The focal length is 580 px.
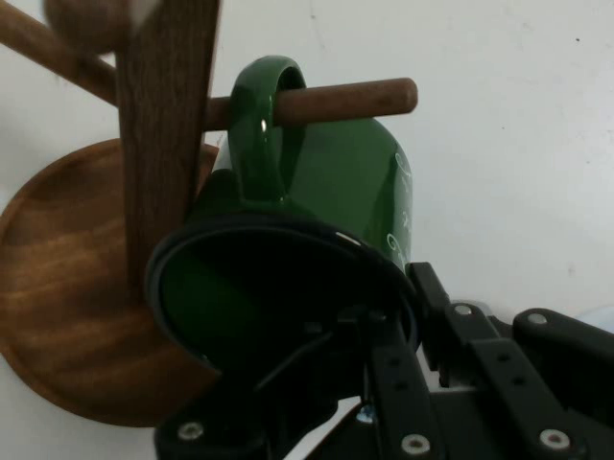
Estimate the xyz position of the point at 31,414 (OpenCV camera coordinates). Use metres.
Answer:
(-0.109, 0.073, 0.232)

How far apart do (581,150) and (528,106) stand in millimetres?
49

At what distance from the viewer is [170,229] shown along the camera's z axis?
20.5 cm

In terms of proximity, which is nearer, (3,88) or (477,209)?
(3,88)

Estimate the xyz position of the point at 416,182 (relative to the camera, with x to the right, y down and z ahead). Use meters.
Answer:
(0.068, -0.029, 0.364)

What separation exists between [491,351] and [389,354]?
21mm

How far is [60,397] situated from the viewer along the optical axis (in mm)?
232

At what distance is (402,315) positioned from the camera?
0.550 ft

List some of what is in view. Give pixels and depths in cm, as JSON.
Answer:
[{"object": "white bench", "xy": [518, 144], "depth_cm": 40.5}, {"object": "green mug", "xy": [317, 192], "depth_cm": 16.7}]

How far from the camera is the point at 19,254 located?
0.811 feet

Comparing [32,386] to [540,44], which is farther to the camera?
[540,44]

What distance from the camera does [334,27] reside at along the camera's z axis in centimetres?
40.2

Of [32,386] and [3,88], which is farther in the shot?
[3,88]

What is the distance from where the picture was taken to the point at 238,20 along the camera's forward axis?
379 mm

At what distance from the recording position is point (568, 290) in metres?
0.36

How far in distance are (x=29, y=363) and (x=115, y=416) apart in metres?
0.04

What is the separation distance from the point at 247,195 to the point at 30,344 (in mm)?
135

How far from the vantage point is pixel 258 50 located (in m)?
0.37
